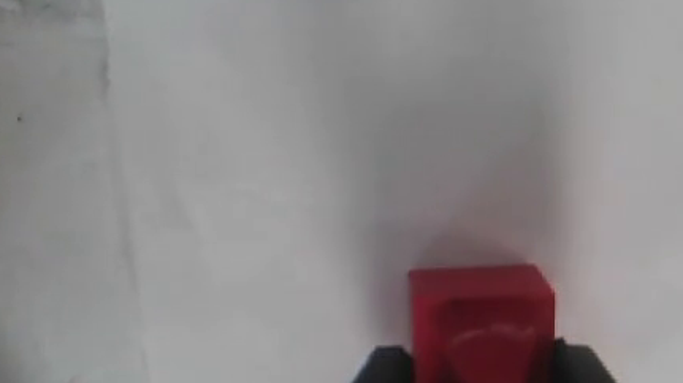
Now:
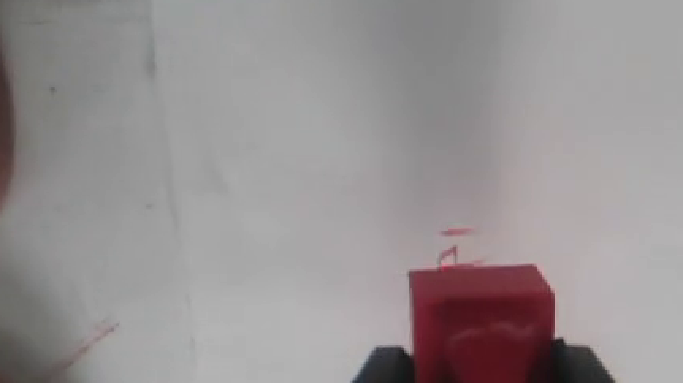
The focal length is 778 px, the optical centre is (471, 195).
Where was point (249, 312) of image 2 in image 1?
[232, 367]
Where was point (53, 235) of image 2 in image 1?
[4, 283]
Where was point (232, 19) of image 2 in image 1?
[209, 35]
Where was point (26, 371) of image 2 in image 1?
out of view
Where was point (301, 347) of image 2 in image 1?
out of view
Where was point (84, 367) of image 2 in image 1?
out of view
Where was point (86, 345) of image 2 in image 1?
out of view
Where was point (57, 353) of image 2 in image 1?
out of view
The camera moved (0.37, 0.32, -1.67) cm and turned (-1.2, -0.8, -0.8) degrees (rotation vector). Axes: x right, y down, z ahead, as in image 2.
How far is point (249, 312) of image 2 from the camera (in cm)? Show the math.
Match in image 1: (232, 367)
Lens distortion: small
Without the rotation = (232, 367) rotated by (1.2, 0.8, 0.8) degrees = (243, 346)
Shift in y = 346 - 312 = 34 px
Pixels from centre = 346 - 195 = 151 px
Depth = (focal length * move down - pixels from centre * move ahead) / shift = (778 * 0.32 - 151 * (-1.67)) / 34 = (248.96 - (-252.17)) / 34 = 501.13 / 34 = 14.7 cm
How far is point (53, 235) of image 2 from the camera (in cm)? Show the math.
Match in image 1: (4, 283)
Lens distortion: too large to triangulate
Estimated depth ~ 13.8 cm
